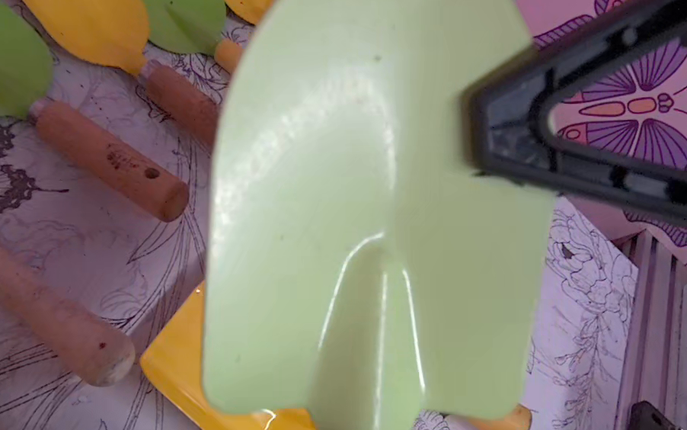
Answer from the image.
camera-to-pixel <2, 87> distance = 28 cm
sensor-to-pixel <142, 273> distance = 26 cm
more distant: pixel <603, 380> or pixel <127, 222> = pixel <603, 380>
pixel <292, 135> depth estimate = 9 cm
